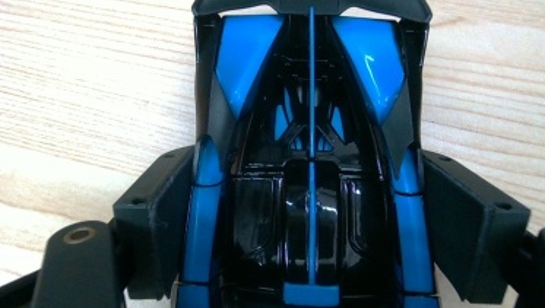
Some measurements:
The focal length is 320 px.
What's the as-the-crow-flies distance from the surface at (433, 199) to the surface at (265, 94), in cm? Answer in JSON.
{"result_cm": 5.1}

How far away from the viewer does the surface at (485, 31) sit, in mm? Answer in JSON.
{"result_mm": 129}

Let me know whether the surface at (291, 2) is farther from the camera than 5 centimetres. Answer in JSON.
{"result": true}

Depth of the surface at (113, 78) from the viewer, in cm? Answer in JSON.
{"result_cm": 12.1}

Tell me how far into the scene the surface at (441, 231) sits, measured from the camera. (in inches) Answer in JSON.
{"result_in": 3.0}

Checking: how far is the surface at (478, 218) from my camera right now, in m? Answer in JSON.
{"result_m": 0.065}

